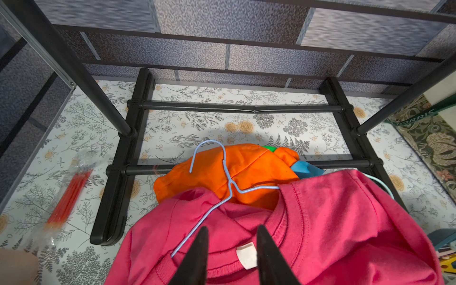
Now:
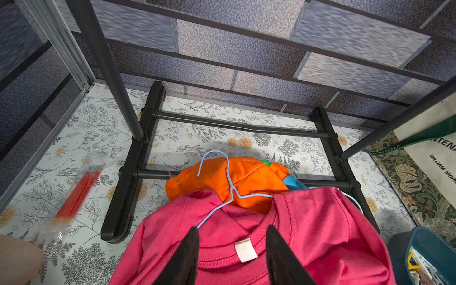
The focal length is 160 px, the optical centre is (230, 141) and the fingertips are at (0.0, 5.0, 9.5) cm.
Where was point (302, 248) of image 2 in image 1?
[319, 249]
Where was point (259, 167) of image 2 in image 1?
[262, 154]
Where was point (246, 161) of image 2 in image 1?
[246, 149]
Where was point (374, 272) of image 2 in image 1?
[417, 277]
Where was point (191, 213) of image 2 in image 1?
[181, 218]
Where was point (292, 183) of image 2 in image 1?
[302, 169]
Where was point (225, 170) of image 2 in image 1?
[222, 162]
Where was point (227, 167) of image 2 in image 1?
[224, 158]
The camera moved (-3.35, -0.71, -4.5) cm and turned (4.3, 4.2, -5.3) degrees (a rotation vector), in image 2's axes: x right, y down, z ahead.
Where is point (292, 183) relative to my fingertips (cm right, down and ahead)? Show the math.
Match in image 1: (302, 169)
Lens distortion: small, but non-square pixels can throw off triangulation
Estimated depth: about 31.8 cm
Right of the camera: about 12.2 cm
Down from the camera: about 7.8 cm
Offset = (right, down, depth) - fingertips = (12.2, 7.8, 31.8) - (0.0, 5.0, 9.5) = (12.2, 2.8, 22.3) cm
Would closing now pinch that exact spot? no
